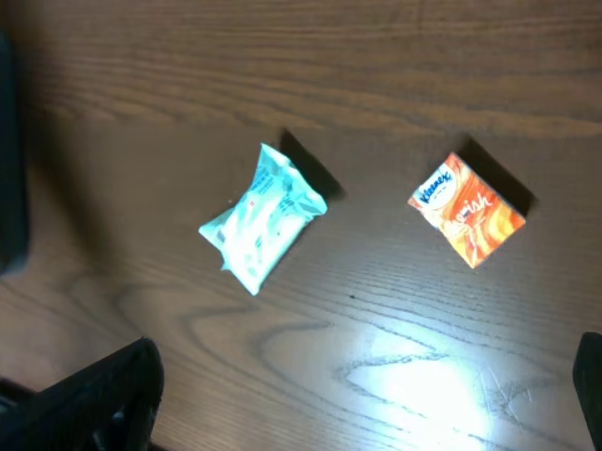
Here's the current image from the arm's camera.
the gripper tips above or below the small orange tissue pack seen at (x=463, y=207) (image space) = below
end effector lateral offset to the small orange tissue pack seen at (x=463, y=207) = 7.2 cm right
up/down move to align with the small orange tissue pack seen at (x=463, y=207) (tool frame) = 4.0 cm down
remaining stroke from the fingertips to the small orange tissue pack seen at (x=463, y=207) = 20.1 cm
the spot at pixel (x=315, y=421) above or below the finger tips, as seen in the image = below
